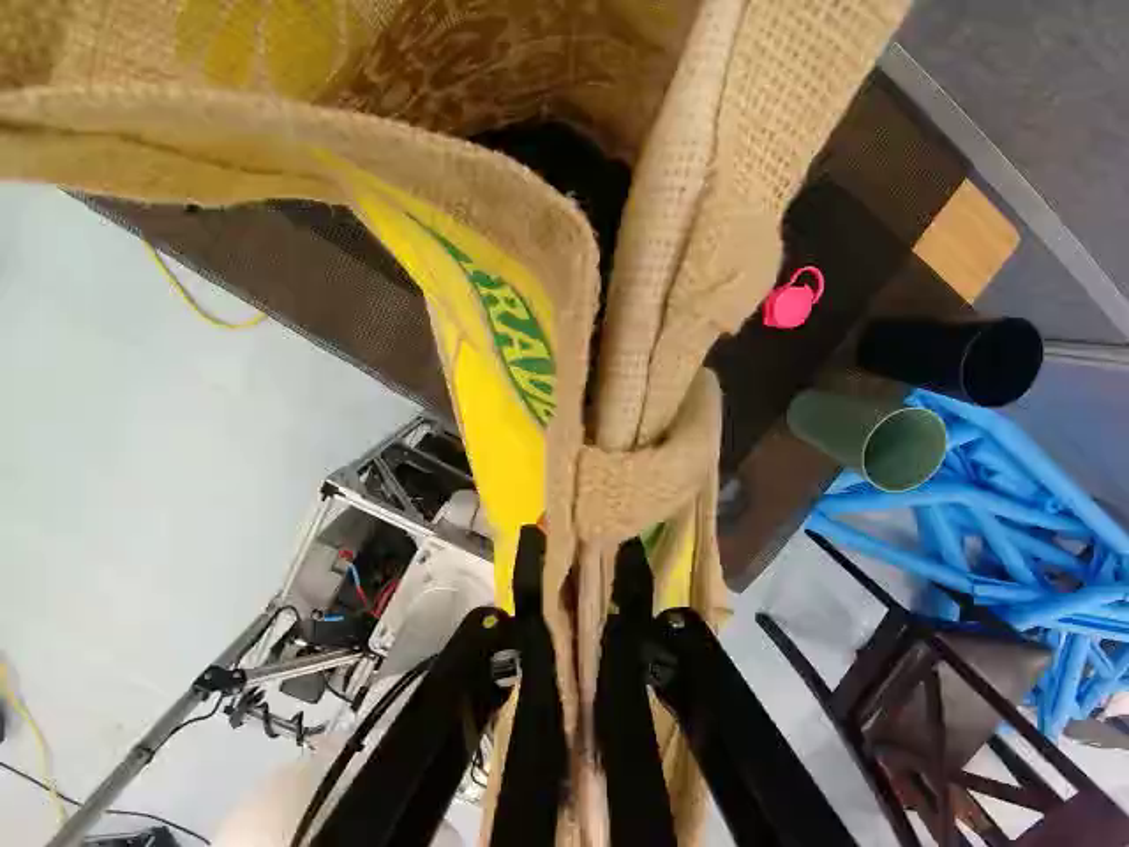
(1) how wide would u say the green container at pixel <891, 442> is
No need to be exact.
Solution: ~3 inches
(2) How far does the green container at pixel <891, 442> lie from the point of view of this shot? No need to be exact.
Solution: ~19 inches
